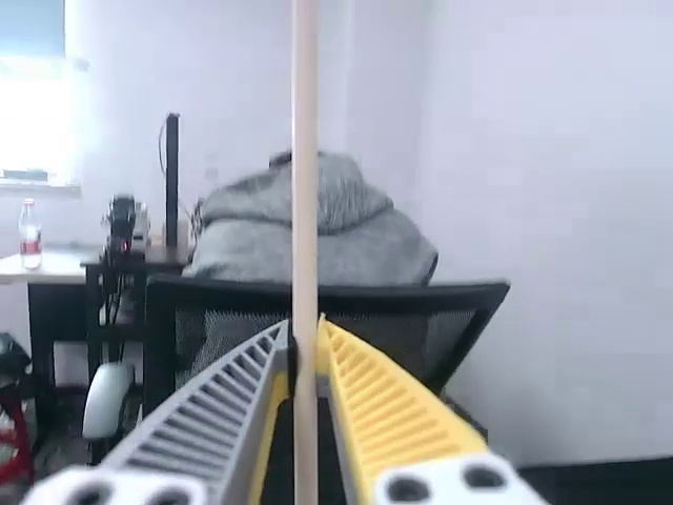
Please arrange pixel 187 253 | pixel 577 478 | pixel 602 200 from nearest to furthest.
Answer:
pixel 577 478, pixel 602 200, pixel 187 253

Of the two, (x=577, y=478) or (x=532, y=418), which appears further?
(x=532, y=418)

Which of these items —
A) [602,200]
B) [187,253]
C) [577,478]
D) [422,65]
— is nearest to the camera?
[577,478]

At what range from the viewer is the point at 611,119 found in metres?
0.893

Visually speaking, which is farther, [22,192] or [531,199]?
[22,192]

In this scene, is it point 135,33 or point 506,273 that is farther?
point 135,33

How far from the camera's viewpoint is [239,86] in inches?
69.20

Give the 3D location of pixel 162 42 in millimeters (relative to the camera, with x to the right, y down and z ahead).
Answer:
(-573, -719, 1693)

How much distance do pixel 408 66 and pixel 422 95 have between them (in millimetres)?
148

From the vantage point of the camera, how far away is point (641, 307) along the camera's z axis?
81.8cm

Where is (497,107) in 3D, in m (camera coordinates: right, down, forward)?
(0.438, -0.352, 1.216)

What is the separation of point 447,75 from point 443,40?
0.128 meters

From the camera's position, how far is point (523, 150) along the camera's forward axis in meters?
1.117

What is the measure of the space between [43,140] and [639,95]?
1747 mm

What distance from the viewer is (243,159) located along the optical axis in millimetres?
1789

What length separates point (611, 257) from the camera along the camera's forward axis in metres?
0.878

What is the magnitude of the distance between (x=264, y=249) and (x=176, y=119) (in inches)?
32.09

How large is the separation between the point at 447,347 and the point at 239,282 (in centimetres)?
30.6

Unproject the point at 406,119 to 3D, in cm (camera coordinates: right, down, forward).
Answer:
(28.9, -45.3, 170.2)

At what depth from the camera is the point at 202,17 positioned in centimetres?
171.0

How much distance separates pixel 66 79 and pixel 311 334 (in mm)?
1861

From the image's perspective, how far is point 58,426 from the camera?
1660mm

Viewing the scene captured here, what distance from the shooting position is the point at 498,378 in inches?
46.81
